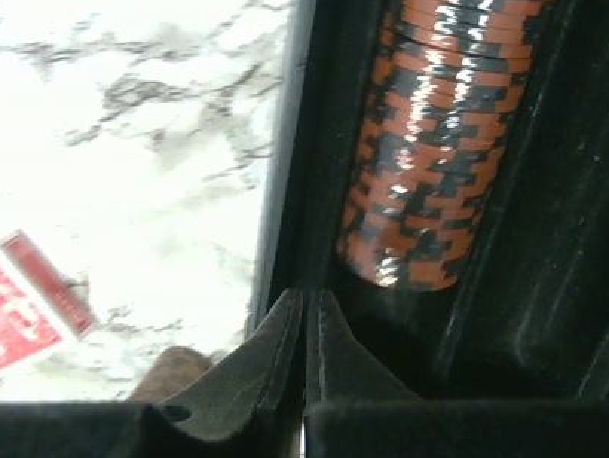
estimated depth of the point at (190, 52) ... 220 mm.
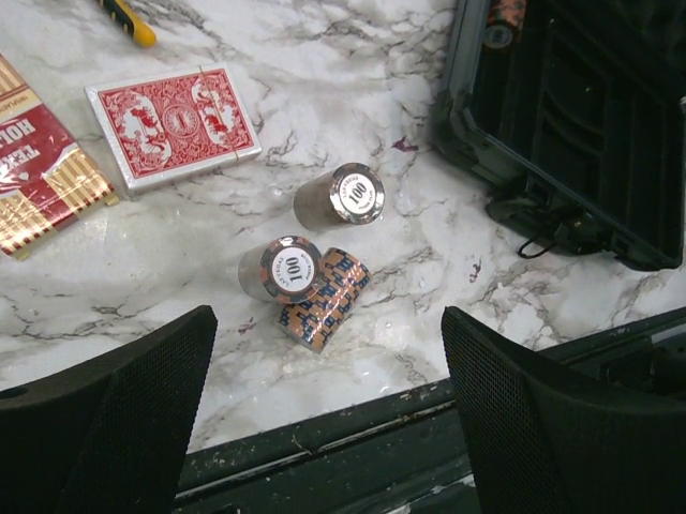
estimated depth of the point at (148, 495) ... 99 mm.
